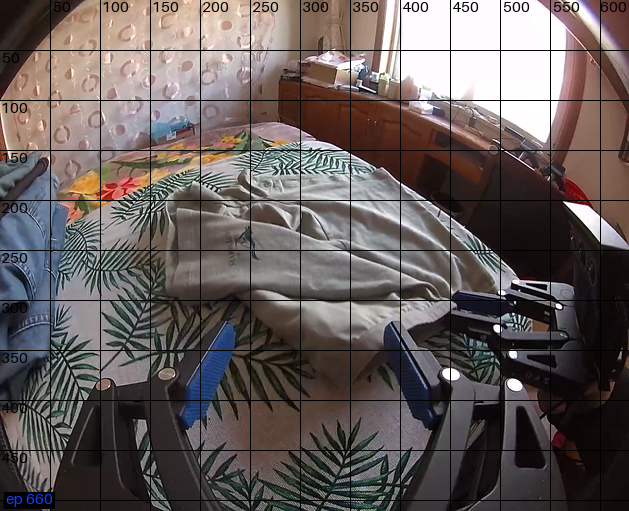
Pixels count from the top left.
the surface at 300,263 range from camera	199 mm.
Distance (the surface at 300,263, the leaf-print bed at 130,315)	159 mm.
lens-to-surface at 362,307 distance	177 mm.
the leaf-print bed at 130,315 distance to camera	169 mm.
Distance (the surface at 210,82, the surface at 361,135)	1282 mm.
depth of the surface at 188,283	182 mm.
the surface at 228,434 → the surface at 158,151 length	1363 mm.
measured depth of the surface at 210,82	1424 mm.
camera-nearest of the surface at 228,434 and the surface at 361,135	The surface at 228,434.
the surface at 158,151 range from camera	1014 mm.
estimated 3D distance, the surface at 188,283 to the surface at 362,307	140 mm.
